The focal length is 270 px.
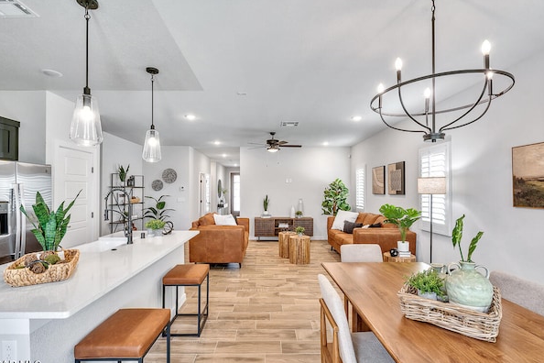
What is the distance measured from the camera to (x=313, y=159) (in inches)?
312

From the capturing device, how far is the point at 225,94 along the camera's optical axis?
3652 mm

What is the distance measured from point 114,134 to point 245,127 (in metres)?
3.16

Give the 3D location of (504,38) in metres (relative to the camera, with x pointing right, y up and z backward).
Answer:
(1.92, 1.19, -2.30)

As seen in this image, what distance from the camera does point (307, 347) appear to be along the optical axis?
8.01 feet

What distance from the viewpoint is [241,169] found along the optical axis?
25.6ft

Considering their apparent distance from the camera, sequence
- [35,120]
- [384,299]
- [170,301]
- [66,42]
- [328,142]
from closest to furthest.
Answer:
[384,299] < [66,42] < [170,301] < [35,120] < [328,142]

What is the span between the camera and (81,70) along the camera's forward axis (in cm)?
291

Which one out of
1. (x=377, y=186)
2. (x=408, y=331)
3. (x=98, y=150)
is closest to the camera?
(x=408, y=331)

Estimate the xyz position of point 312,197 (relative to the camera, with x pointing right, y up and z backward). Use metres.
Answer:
(1.17, -0.47, -7.86)

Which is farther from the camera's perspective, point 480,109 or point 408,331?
point 480,109

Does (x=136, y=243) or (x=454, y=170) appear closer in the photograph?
(x=136, y=243)

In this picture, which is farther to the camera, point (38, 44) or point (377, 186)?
point (377, 186)

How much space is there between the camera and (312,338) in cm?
259

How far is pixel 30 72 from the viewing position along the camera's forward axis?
2.99 m

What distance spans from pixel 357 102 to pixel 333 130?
1878mm

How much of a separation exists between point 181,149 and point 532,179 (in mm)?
7482

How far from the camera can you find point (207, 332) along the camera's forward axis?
270 centimetres

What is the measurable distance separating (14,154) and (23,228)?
1.07m

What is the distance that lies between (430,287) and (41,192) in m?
4.18

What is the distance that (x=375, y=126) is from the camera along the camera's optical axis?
5.52m

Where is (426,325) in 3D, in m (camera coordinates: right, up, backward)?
(0.71, -0.66, -1.24)

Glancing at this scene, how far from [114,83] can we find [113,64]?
58 centimetres
